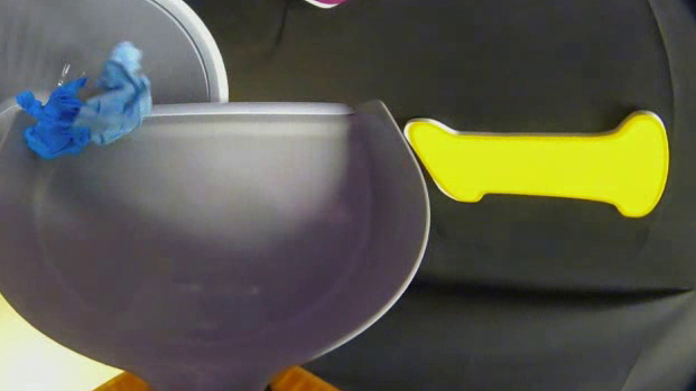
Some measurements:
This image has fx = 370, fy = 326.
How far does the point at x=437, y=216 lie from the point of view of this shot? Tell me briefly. Maybe 49.3 cm.
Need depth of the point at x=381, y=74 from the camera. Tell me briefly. The depth is 30.7 cm.
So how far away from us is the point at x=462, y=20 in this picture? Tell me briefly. 22.7 cm.
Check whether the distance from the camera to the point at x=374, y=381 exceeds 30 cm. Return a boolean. True
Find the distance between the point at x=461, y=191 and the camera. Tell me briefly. 42.1 cm.
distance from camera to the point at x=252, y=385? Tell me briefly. It's 10.2 cm away.
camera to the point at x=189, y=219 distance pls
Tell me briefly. 15.6 cm, roughly.
